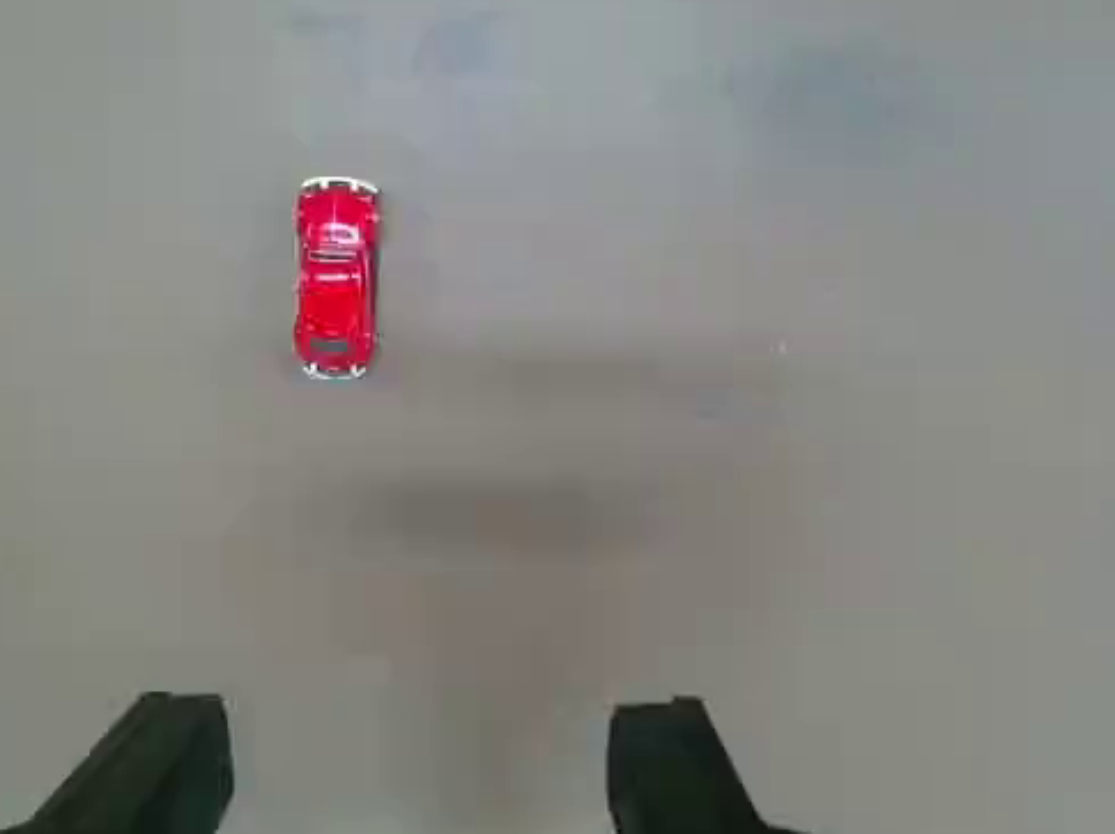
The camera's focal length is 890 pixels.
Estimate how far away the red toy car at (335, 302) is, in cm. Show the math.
Real size: about 11.5 cm
Edge pixels: (334, 378), (338, 178)
Apparent size = sqrt((338 - 334)^2 + (378 - 178)^2) = 200 px
Depth = focal length * real size / apparent size = 890 * 11.5 / 200 = 51.2 cm
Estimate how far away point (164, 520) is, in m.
0.573
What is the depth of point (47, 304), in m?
0.535
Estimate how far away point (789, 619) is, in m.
0.591
